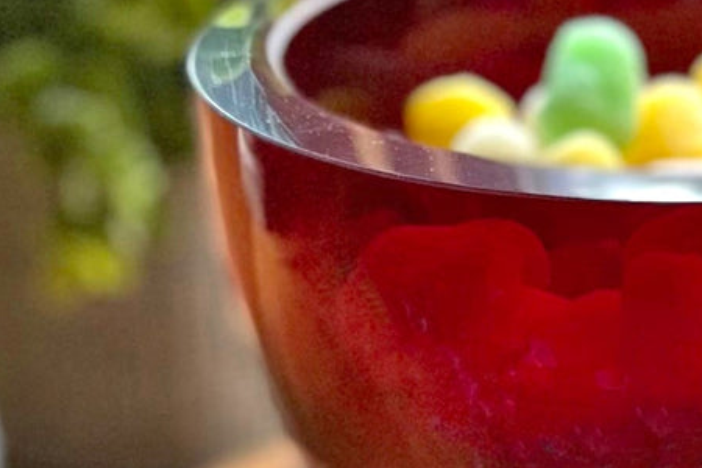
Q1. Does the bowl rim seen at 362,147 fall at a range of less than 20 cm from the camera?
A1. No

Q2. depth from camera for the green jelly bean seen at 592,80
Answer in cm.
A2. Maybe 47.6 cm.

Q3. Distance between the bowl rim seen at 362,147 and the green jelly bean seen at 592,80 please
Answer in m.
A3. approx 0.080 m

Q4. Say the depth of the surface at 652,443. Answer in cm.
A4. 40.3 cm from the camera.

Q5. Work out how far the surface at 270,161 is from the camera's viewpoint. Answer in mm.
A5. Roughly 408 mm from the viewpoint.

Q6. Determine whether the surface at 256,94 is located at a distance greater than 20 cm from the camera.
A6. Yes

